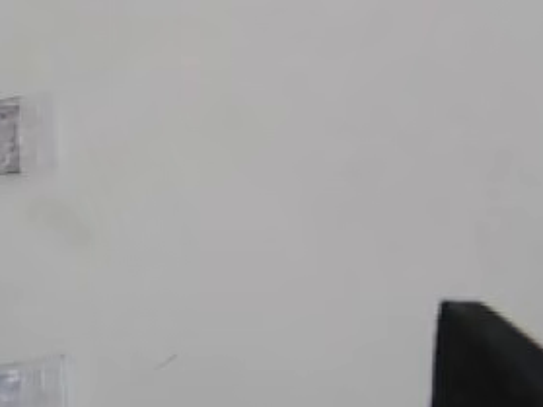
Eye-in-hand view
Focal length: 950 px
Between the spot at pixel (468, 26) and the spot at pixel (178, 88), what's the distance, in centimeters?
14
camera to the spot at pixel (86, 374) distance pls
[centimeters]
34
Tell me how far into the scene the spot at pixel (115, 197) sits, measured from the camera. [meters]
0.38
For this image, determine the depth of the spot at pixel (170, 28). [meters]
0.44
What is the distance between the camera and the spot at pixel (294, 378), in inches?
13
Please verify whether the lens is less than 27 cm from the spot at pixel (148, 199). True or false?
false
